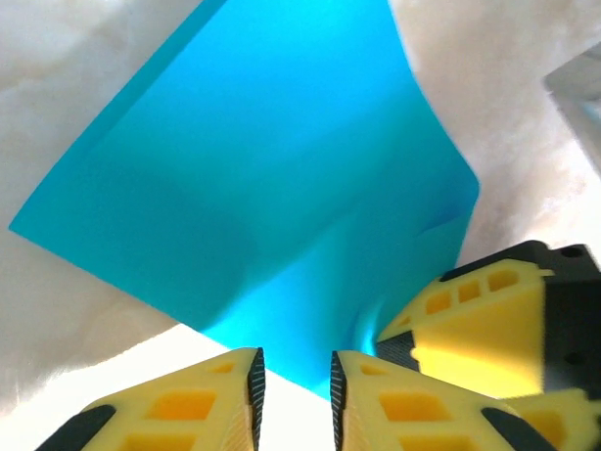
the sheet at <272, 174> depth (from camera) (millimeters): 103
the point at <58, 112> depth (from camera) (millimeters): 75
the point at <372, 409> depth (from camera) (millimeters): 64
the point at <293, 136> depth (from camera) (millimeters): 103
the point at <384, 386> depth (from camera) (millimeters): 71
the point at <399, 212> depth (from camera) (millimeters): 133
